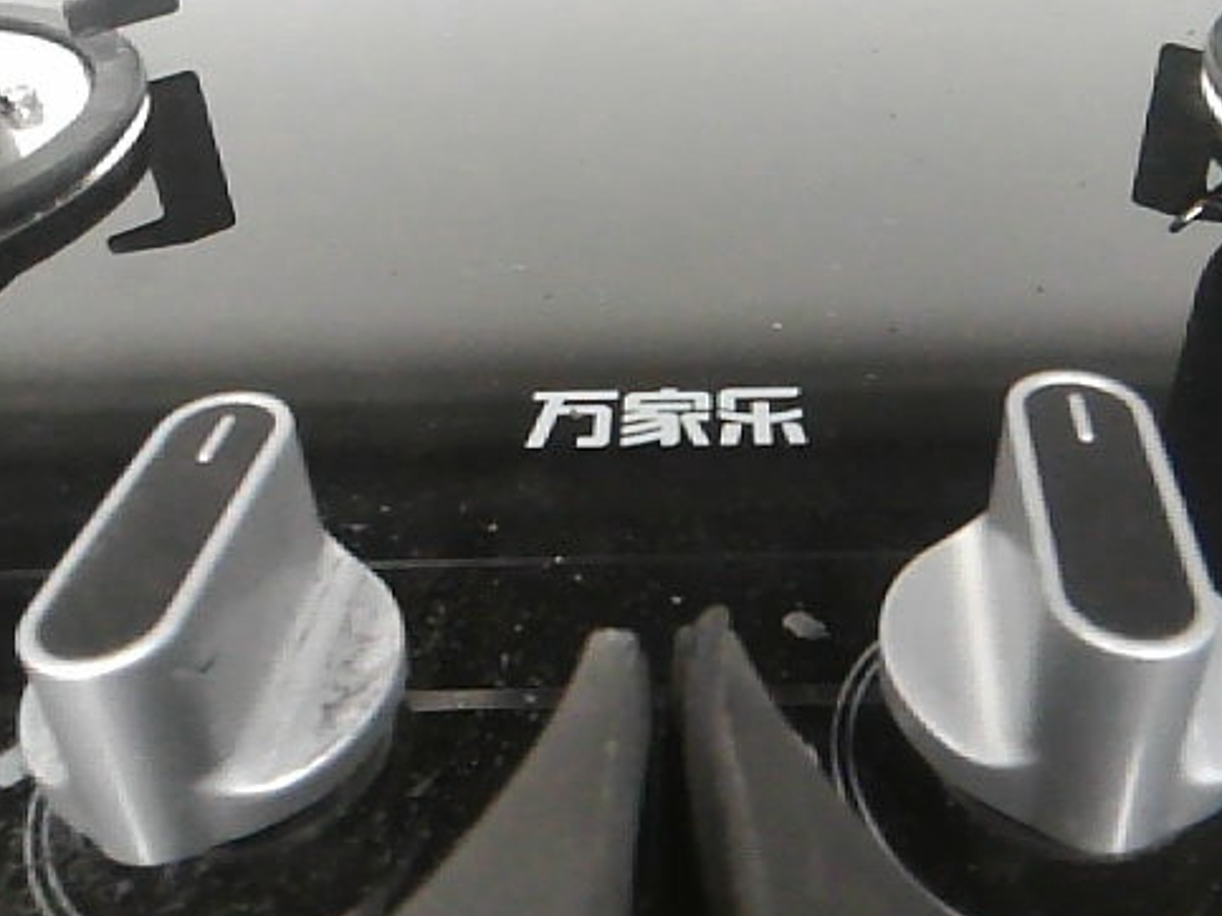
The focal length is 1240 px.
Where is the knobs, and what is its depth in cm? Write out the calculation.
Location: (208, 631)
Opposite edges: (104, 496), (286, 821)
Size in the image = √((286 - 104)² + (821 - 496)²) = 372 px
Actual size ≈ 4.3 cm
Depth = focal length × actual size / size in the image = 1240 × 4.3 / 372 = 14.3 cm
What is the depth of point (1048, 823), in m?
0.14
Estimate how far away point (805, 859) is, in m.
0.07
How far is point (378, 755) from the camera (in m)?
0.16
